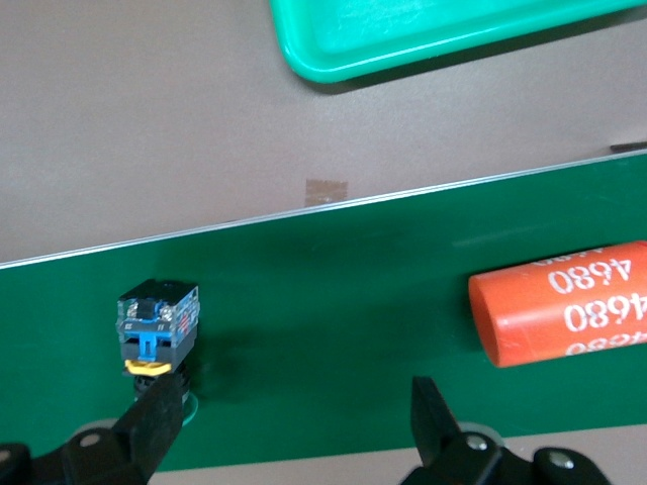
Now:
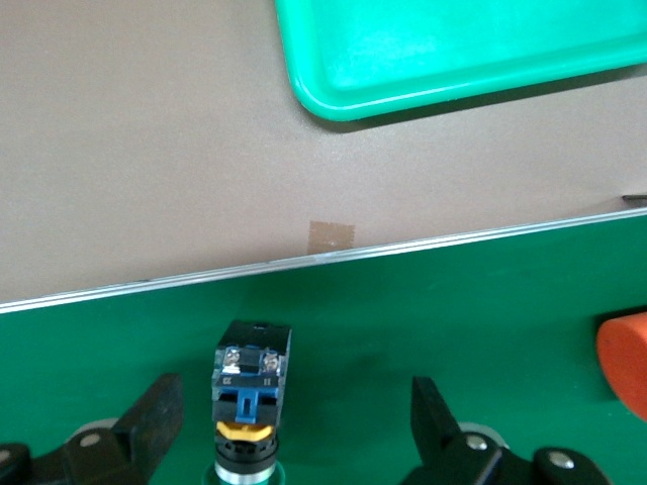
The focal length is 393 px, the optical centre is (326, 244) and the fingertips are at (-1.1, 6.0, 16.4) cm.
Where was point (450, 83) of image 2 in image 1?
[434, 40]
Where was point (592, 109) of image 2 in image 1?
[579, 59]
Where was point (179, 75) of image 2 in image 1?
[181, 46]
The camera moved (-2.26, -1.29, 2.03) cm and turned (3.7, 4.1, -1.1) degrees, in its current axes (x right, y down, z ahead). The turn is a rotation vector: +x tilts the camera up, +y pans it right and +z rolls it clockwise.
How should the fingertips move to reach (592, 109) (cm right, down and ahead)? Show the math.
Match in image 1: (579, 59)
Lens distortion: small
Corrected for the turn = (579, 59) rotated by (-3.7, -4.1, 1.1) degrees = (538, 100)
Parallax in x = 538 − 592 = -54 px
Pixels from centre = 538 − 326 = 212 px
Depth = (focal length × move right − pixels from centre × move ahead) / parallax = (393 × (-2.26) − 212 × 2.03) / (-54) = (-888.18 − 430.36) / (-54) = -1318.54 / (-54) = 24.4 cm
Right of the camera ≈ 16.8 cm
Down from the camera ≈ -8.5 cm
Offset = (right, down, depth) − fingertips = (16.8, -8.5, 24.4) − (-1.1, 6.0, 16.4) = (17.9, -14.5, 8.0) cm
Would the fingertips close on that exact spot? no
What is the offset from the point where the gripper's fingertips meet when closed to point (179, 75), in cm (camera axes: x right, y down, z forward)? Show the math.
Match in image 1: (181, 46)
Lens distortion: small
Corrected for the turn = (181, 46) rotated by (-3.7, -4.1, 1.1) degrees = (157, 69)
Parallax in x = 157 − 179 = -22 px
Pixels from centre = 157 − 326 = -169 px
Depth = (focal length × move right − pixels from centre × move ahead) / parallax = (393 × (-2.26) − (-169) × 2.03) / (-22) = (-888.18 − (-343.07)) / (-22) = -545.11 / (-22) = 24.8 cm
Right of the camera ≈ -9.4 cm
Down from the camera ≈ -10.8 cm
Offset = (right, down, depth) − fingertips = (-9.4, -10.8, 24.8) − (-1.1, 6.0, 16.4) = (-8.3, -16.8, 8.4) cm
Would the fingertips close on that exact spot? no
